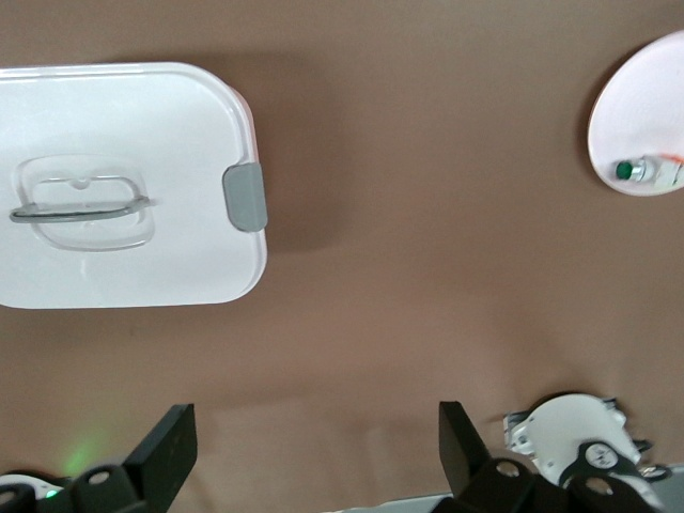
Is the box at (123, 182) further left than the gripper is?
yes

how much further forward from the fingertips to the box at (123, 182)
0.237 m

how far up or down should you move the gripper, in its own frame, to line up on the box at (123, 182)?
up: 0.105 m

